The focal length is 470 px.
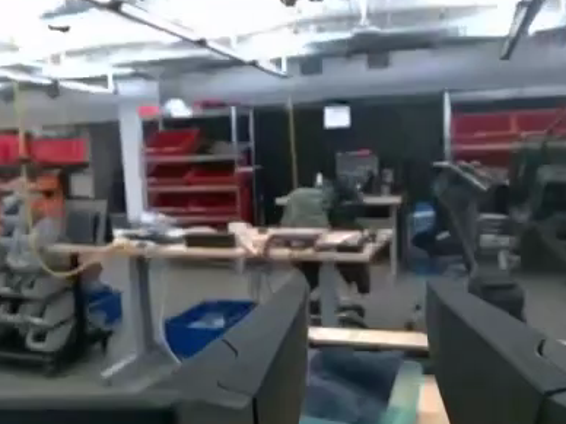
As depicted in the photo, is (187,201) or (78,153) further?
(187,201)

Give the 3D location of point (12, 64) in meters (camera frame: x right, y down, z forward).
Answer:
(-2.804, -1.534, 5.193)

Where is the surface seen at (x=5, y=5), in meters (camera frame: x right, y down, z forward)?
(-2.289, -1.715, 4.139)

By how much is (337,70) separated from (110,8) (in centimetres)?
203.5

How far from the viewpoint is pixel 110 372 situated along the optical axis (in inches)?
106.75

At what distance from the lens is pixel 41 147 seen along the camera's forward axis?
8.580ft

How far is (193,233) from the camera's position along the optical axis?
244.4 centimetres

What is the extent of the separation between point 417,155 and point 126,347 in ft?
8.712

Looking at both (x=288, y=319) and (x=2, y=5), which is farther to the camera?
(x=2, y=5)

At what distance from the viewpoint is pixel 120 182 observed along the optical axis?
16.662 feet

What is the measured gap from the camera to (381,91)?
14.415 ft

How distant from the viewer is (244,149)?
4322mm

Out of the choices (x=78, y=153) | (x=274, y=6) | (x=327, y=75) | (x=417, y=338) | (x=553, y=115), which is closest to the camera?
(x=417, y=338)

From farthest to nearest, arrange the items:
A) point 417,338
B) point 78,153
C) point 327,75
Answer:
point 327,75, point 78,153, point 417,338

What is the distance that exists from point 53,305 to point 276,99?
9.358 feet

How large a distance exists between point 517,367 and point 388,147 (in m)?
4.068

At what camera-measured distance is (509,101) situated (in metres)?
3.777

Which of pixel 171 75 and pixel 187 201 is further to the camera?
pixel 171 75

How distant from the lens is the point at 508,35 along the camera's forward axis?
400.0cm

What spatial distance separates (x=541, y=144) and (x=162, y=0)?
3952mm

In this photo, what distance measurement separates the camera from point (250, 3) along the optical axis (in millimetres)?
4006

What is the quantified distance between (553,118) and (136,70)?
4.092m

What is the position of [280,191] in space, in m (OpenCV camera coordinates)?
(-0.010, -0.184, 4.301)
